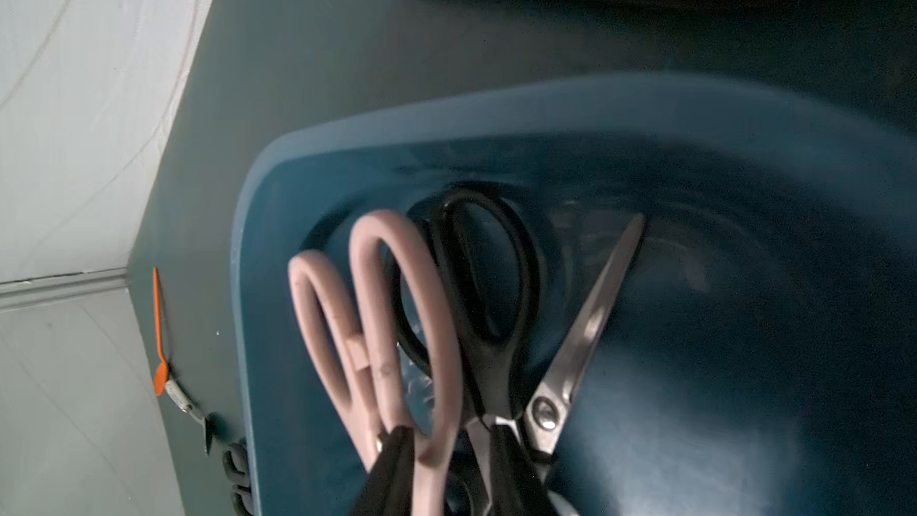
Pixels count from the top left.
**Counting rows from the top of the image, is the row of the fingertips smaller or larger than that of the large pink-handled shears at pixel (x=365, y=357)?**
The row number is larger for the fingertips.

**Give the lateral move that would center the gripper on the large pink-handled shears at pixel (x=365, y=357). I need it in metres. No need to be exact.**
My estimate is 0.02 metres to the left.

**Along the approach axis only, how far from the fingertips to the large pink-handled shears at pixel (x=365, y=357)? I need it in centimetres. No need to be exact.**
It's 2 centimetres.

